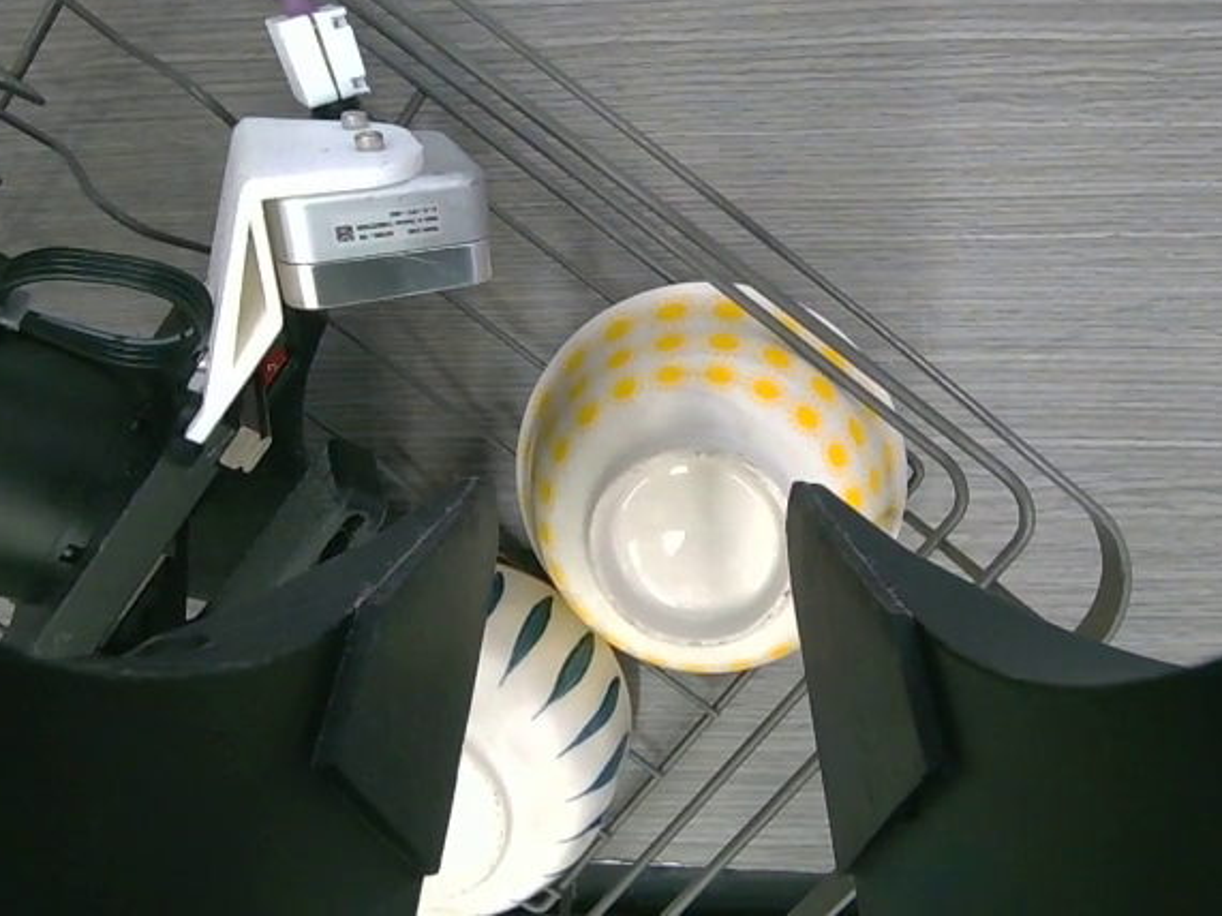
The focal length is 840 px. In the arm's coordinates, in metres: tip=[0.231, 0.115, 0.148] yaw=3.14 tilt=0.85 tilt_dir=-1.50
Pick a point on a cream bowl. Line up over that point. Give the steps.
Cream bowl: pixel (548, 733)
Where the gripper would land: (661, 468)
Error right in the image ≈ -0.031 m
Error up in the image ≈ -0.074 m
Image right, in the arm's axes = (cos(yaw), sin(yaw)) = (cos(3.14), sin(3.14)) = (-1.000, 0.002)
Image up, in the arm's axes = (-sin(yaw), cos(yaw)) = (-0.002, -1.000)
Move = error right × image right + error up × image up = -0.031 × (-1.000, 0.002) + (-0.074) × (-0.002, -1.000) = (0.031, 0.074) m
New position = tip + move = (0.231, 0.115) + (0.031, 0.074) = (0.262, 0.189) m
Distance to move = √(0.031² + 0.074²) = 0.080 m
Lined up before moving (within 0.02 m)? 0.080 ≥ 0.02, so no
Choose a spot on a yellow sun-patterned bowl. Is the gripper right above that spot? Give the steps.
Yellow sun-patterned bowl: pixel (673, 422)
Where the gripper would land: (661, 468)
Error right in the image ≈ 0.003 m
Error up in the image ≈ 0.011 m
Image right, in the arm's axes = (cos(yaw), sin(yaw)) = (cos(3.14), sin(3.14)) = (-1.000, 0.002)
Image up, in the arm's axes = (-sin(yaw), cos(yaw)) = (-0.002, -1.000)
Move = error right × image right + error up × image up = 0.003 × (-1.000, 0.002) + 0.011 × (-0.002, -1.000) = (-0.003, -0.011) m
New position = tip + move = (0.231, 0.115) + (-0.003, -0.011) = (0.228, 0.104) m
Distance to move = √((-0.003)² + (-0.011)²) = 0.011 m
Lined up (within 0.02 m)? 0.011 < 0.02, so yes
